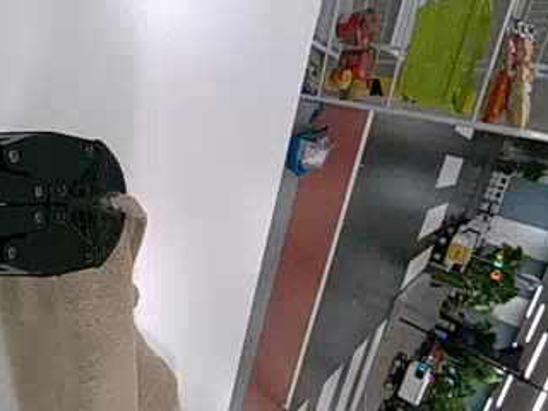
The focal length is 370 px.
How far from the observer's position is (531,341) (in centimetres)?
920.4

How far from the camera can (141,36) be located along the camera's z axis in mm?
321

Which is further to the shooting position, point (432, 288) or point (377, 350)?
point (432, 288)

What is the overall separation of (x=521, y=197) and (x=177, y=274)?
507.06 inches

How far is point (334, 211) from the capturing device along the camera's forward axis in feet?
9.769

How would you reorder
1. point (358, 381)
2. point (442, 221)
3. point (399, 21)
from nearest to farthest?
point (399, 21) < point (358, 381) < point (442, 221)

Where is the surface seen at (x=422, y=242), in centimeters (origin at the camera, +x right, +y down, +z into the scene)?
(260.4, 65.2, 672.9)

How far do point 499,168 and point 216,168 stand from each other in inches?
527.10

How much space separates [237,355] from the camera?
25.45 inches

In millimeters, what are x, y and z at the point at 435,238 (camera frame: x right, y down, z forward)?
(3281, 682, 7768)

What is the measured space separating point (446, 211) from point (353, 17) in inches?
281.25

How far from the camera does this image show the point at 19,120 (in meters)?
0.261

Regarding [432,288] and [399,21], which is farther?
[432,288]

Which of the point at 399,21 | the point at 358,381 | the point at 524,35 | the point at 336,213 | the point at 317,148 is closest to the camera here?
the point at 524,35

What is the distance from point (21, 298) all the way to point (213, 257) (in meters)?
0.251

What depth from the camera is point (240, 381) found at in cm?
255.1

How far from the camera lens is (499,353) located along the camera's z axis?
229.76 inches

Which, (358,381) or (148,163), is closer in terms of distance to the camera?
(148,163)

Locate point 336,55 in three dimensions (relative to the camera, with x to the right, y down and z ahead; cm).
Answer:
(24.6, -59.8, 149.1)

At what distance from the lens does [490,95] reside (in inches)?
46.16

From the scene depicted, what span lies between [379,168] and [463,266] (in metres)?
5.942

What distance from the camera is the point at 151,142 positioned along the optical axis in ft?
1.197

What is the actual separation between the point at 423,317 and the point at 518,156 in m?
6.584
